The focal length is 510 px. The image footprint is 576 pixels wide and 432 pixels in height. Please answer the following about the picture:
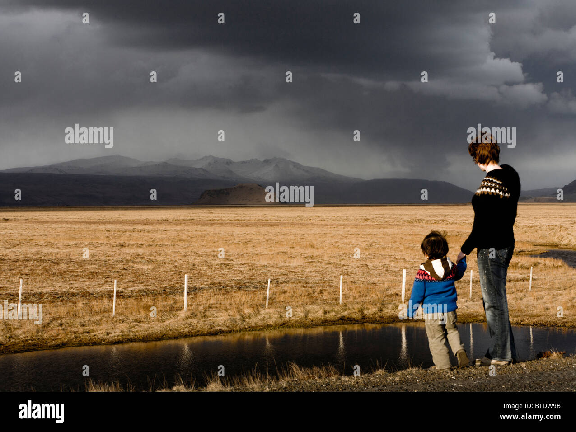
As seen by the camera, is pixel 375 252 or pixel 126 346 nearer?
pixel 126 346

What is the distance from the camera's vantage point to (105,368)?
12443 mm

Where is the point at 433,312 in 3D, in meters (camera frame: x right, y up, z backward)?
(2.08, -1.39, -7.31)

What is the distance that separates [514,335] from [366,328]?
452cm

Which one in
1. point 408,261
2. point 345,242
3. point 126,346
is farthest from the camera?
point 345,242

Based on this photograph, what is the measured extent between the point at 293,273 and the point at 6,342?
58.3 feet

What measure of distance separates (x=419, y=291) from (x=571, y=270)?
25840 mm

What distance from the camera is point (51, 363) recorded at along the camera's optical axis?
12.9 meters

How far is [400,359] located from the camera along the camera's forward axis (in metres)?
12.6

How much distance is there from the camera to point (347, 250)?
144ft

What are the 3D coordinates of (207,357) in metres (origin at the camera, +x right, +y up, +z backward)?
(-2.12, -3.71, -13.40)

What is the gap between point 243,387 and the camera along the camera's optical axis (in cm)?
813

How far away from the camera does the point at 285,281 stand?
27.1 m

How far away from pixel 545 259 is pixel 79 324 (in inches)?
1235

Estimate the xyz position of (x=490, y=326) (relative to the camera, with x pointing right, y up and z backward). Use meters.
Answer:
(2.84, -1.56, -7.16)

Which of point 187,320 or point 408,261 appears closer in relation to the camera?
point 187,320

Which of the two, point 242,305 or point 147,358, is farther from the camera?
point 242,305

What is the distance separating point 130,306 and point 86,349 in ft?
16.7

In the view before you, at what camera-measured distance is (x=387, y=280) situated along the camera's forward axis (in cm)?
2687

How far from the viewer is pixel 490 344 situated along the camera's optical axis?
13.8 m

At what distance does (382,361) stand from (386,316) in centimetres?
586

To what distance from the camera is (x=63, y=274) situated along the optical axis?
96.7 ft
